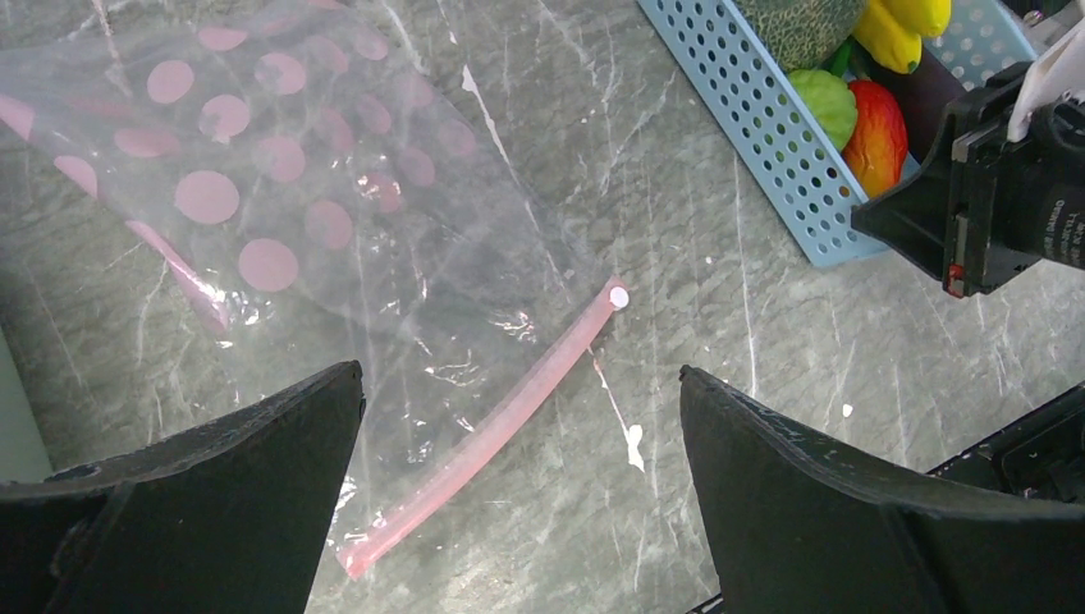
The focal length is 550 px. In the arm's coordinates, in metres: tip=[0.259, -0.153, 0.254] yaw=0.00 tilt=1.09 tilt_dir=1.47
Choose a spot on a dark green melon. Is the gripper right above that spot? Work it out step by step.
Dark green melon: pixel (800, 26)
Going straight down, the gripper lands at: (466, 400)
Error right in the image ≈ 0.208 m
Error up in the image ≈ 0.247 m
Image right, in the arm's axes = (cos(yaw), sin(yaw)) = (cos(0.00), sin(0.00)) = (1.000, 0.000)
Image up, in the arm's axes = (-sin(yaw), cos(yaw)) = (0.000, 1.000)
Move = error right × image right + error up × image up = 0.208 × (1.000, 0.000) + 0.247 × (0.000, 1.000) = (0.208, 0.247) m
Target = tip + move = (0.259, -0.153) + (0.208, 0.247) = (0.467, 0.094) m
Length of the move = √(0.208² + 0.247²) = 0.323 m
Lined up (within 0.02 m)? 0.323 ≥ 0.02, so no
